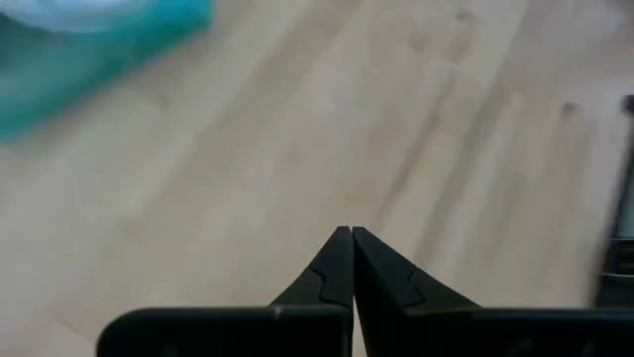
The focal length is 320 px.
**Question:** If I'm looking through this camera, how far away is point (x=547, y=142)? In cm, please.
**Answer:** Around 37.5 cm.

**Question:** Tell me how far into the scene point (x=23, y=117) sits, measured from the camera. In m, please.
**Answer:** Point (x=23, y=117) sits about 0.280 m away.

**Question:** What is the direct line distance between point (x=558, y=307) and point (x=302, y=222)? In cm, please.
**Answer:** The distance is about 27.2 cm.

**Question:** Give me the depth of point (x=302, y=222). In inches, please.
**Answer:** 11.8 in, roughly.

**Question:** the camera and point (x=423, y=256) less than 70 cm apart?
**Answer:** yes

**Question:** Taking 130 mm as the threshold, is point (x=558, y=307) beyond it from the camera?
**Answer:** yes

